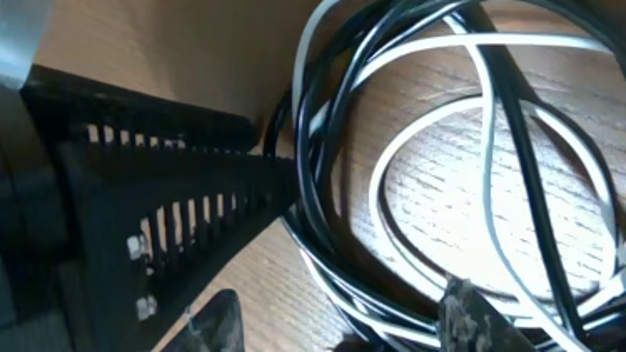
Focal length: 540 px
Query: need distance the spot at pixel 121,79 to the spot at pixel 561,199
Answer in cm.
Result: A string stretched from the spot at pixel 121,79 to the spot at pixel 561,199 would measure 19.5 centimetres.
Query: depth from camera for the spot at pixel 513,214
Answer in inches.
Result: The camera is separated from the spot at pixel 513,214 by 6.1 inches.
